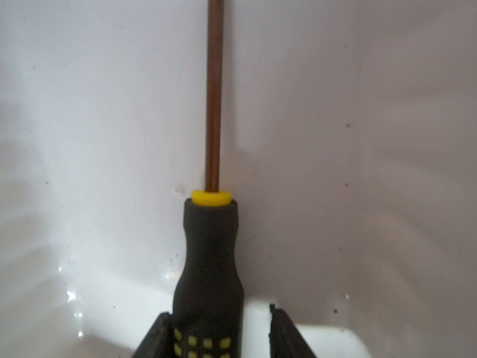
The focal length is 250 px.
[INFO] tool tip to the screwdriver: 0.02 m
